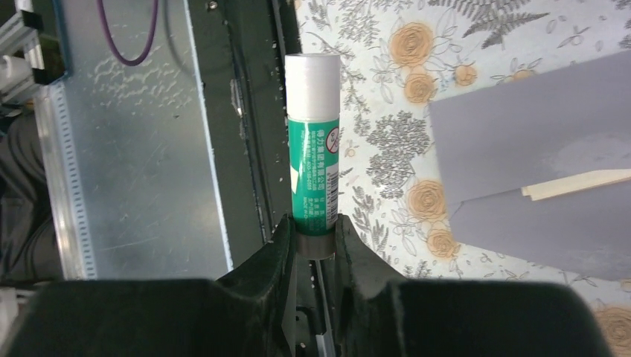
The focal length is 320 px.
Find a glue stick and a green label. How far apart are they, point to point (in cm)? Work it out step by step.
Glue stick: pixel (312, 70), depth ≈ 10.6 cm
Green label: pixel (314, 137), depth ≈ 11.6 cm
Difference across the image ≈ 2.1 cm
Depth difference = 11.6 - 10.6 = 1.0 cm
Distance = sqrt(difference across the image^2 + depth difference^2) = sqrt(2.1^2 + 1.0^2) = 2.3 cm
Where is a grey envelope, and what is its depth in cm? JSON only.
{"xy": [535, 130], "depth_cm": 25.8}
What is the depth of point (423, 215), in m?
0.31
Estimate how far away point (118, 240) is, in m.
0.54
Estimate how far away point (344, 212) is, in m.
0.35
